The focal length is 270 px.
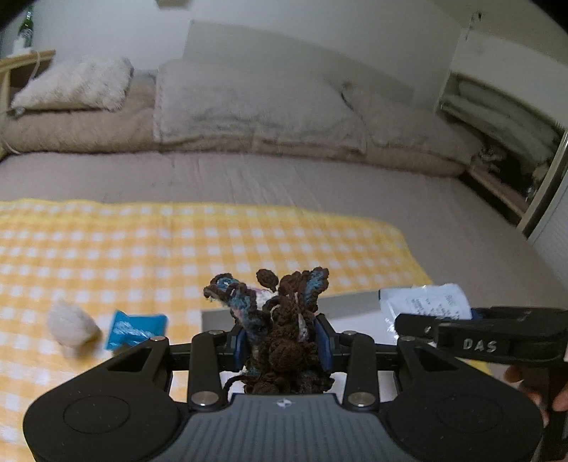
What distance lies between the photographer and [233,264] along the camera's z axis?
0.388m

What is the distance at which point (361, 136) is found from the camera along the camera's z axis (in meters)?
0.859

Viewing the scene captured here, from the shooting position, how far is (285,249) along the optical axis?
441mm

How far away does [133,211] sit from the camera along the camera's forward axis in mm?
415

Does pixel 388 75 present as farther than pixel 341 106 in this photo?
Yes

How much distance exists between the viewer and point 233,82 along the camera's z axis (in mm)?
698

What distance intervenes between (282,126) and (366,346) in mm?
783

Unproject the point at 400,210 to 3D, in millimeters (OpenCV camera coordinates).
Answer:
(333, -140, 696)

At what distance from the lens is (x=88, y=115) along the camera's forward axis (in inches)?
19.88

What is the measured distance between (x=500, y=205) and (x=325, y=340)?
145.5 cm

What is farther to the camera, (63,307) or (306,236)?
(306,236)

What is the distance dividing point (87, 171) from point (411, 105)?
155.5 centimetres

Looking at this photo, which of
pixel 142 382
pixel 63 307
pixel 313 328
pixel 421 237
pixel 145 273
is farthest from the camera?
pixel 421 237

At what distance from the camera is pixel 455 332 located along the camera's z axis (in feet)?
0.384

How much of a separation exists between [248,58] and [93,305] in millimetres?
1041

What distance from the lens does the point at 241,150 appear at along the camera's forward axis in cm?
71.9

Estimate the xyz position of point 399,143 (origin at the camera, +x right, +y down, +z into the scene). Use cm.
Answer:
(46.7, -46.8, 92.1)

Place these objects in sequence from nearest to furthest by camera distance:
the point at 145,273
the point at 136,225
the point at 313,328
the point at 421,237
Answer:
the point at 313,328
the point at 145,273
the point at 136,225
the point at 421,237

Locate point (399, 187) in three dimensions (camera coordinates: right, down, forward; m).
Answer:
(0.404, -0.250, 0.836)

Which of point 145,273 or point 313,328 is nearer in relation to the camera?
point 313,328

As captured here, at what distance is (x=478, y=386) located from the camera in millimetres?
54

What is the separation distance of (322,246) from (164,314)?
29.3 cm

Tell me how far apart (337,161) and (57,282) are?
85.5 cm
